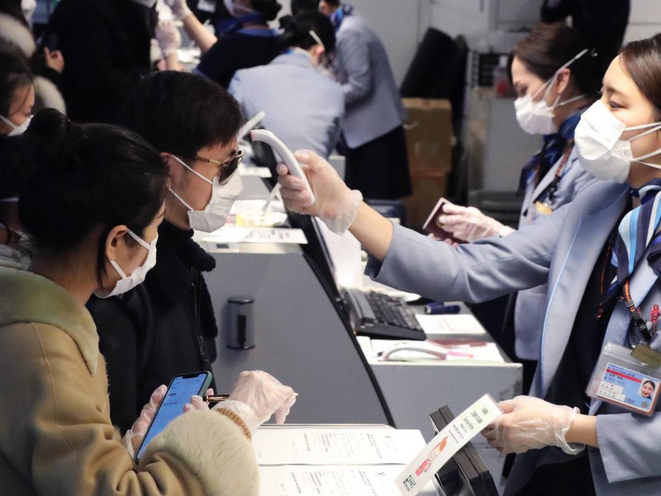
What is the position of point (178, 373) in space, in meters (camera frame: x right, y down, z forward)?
(-0.30, 0.25, 1.95)

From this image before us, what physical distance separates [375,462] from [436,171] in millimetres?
6057

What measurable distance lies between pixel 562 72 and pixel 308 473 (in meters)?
2.18

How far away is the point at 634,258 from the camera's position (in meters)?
1.98

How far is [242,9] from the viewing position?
526 cm

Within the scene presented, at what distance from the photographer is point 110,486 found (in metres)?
1.32

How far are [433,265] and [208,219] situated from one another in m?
0.56

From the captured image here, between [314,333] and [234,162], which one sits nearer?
[234,162]

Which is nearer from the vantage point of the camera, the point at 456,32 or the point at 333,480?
the point at 333,480

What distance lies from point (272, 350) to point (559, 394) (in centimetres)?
102

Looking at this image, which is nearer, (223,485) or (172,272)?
(223,485)

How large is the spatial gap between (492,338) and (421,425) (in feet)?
2.45

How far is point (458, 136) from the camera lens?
8.71 m

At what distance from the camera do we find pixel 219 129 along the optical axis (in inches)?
82.4

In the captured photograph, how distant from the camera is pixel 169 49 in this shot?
15.8 feet

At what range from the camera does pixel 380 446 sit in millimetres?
1884

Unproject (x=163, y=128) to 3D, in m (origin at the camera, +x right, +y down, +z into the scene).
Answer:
(-0.35, -0.25, 2.07)

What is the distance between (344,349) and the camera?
2.89 m

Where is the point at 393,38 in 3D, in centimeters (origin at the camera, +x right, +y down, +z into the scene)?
(61, -204, 954)

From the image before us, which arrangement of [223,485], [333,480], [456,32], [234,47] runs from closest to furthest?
[223,485], [333,480], [234,47], [456,32]

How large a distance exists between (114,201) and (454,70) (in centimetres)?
737

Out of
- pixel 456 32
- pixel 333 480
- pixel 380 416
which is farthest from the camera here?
pixel 456 32

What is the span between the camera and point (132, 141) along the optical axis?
1516 mm
